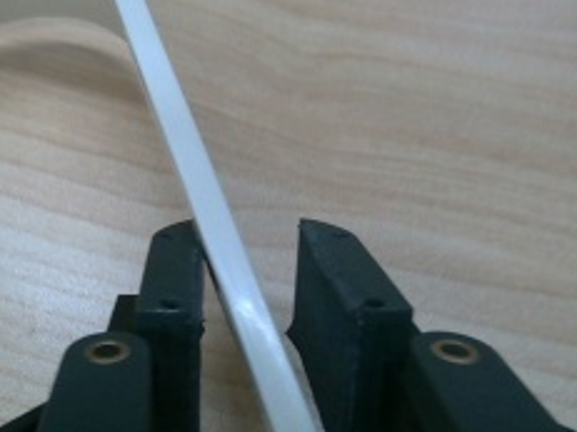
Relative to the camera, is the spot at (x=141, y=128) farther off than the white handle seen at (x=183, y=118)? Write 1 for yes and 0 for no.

1

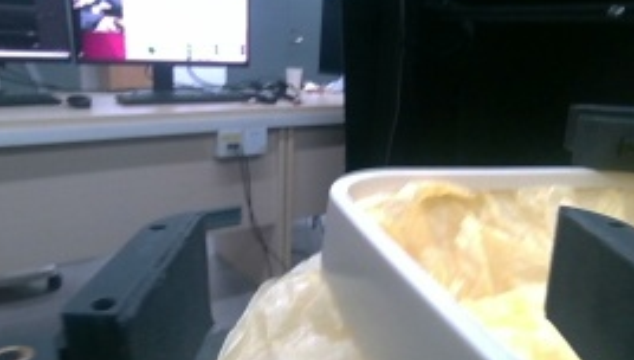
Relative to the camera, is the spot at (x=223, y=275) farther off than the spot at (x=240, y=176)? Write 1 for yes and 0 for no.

1

